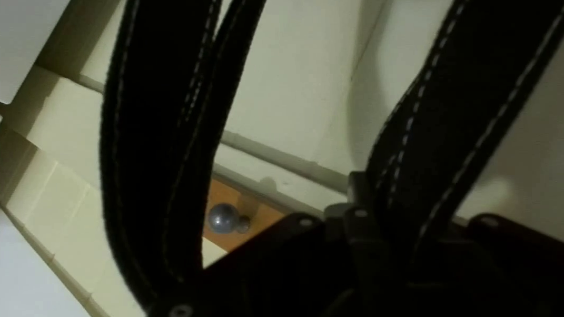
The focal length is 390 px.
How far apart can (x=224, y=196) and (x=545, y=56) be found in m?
0.220

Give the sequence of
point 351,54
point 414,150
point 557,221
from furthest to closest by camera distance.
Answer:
point 351,54, point 557,221, point 414,150

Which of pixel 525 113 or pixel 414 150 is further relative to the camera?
pixel 525 113

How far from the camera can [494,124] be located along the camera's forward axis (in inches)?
3.97

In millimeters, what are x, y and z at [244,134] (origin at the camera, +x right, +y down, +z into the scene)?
(-32, -21, 333)

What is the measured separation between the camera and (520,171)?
0.224 metres

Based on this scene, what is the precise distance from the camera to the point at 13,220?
493mm

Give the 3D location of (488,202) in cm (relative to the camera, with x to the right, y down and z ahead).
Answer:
(12.5, 2.7, 22.9)

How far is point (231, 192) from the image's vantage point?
27.6 centimetres

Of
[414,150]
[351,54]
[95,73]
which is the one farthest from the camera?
[95,73]

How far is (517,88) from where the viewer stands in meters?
0.098

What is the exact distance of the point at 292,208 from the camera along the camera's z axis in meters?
0.265

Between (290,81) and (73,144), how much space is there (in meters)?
0.266

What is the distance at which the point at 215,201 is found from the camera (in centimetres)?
28.2

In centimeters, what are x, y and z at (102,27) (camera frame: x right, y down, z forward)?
(-23.4, -17.1, 51.5)

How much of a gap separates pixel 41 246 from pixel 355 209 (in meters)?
0.438

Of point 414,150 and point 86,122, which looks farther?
point 86,122

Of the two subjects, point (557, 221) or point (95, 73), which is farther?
point (95, 73)

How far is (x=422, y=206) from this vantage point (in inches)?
4.38

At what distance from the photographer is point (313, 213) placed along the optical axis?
25.7 cm

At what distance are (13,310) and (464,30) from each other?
506mm

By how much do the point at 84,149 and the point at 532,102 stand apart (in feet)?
1.352
